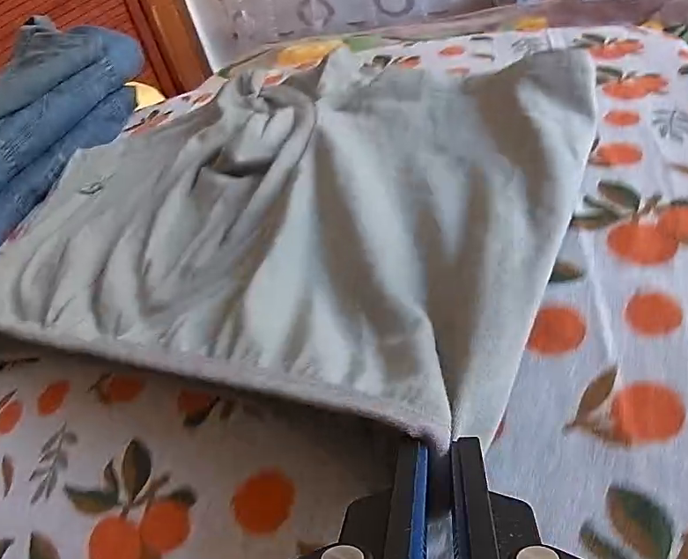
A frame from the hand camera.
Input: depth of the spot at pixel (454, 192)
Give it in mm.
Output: 238 millimetres
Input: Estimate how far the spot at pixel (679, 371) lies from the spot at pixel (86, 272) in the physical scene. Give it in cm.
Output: 30.3 centimetres
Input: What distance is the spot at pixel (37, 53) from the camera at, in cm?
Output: 47.2 centimetres
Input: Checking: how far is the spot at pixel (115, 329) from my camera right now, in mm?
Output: 248 millimetres
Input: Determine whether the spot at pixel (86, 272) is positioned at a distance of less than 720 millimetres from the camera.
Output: yes
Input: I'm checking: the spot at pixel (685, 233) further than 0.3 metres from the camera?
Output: no
